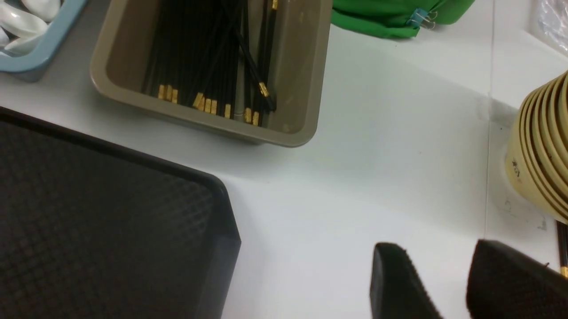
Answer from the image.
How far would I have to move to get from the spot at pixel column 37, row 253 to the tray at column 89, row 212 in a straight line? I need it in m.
Close to 0.058 m.

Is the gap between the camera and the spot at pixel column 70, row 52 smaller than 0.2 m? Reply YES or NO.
NO

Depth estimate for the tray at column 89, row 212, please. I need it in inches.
Around 16.3 in.

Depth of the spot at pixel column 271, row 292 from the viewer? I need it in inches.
I'd say 17.8 in.

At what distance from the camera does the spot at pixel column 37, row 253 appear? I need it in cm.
The camera is 38.8 cm from the spot at pixel column 37, row 253.

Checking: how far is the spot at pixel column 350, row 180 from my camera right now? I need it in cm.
It's roughly 53.0 cm from the lens.

